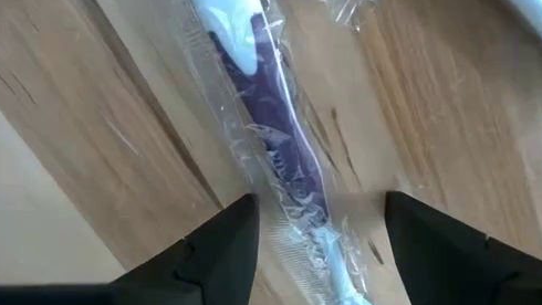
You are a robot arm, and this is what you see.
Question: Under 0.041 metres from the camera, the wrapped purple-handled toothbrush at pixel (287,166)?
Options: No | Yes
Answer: No

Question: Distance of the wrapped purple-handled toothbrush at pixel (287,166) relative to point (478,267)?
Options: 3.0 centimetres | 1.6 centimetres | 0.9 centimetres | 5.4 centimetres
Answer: 5.4 centimetres

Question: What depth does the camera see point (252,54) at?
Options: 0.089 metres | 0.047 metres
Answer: 0.089 metres

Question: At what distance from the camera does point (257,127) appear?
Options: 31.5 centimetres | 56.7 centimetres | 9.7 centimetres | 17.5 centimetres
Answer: 9.7 centimetres

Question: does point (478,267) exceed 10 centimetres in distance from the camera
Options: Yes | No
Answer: No

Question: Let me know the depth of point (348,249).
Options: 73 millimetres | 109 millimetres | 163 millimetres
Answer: 109 millimetres

